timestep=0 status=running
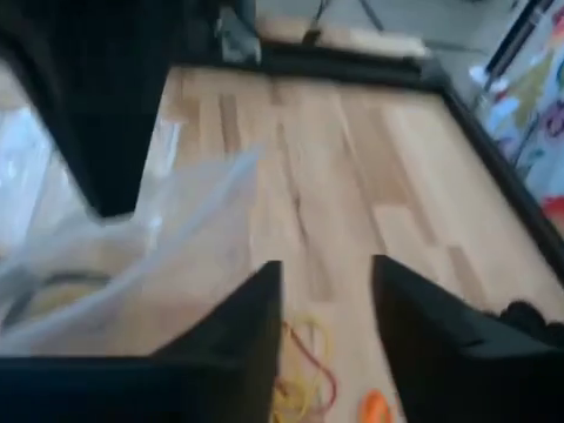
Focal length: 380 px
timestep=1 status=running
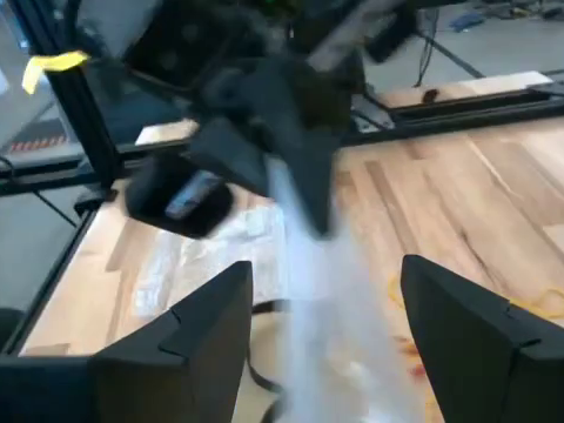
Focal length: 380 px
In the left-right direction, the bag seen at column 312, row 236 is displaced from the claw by 2 millimeters left.
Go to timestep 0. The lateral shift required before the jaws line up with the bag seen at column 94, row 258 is 163 millimeters left.
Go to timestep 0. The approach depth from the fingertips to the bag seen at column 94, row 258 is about 166 millimeters.
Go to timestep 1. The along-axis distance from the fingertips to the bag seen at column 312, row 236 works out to 49 millimeters.
